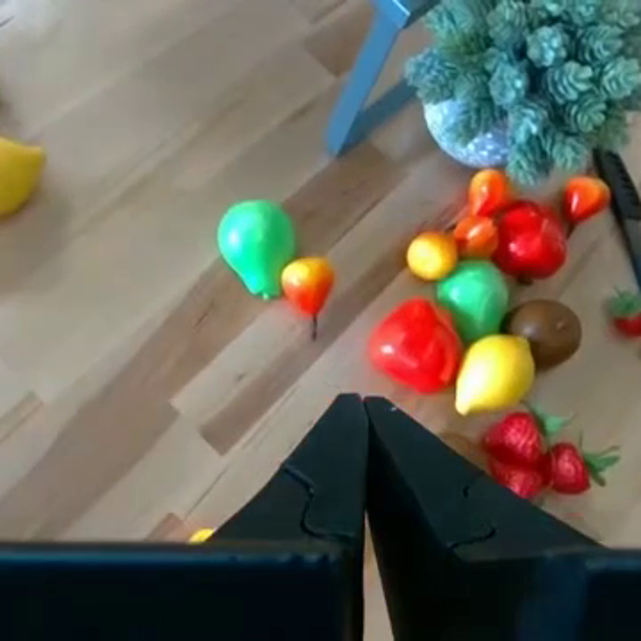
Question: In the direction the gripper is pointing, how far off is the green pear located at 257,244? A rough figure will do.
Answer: About 25 cm

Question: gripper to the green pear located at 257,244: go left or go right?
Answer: Left

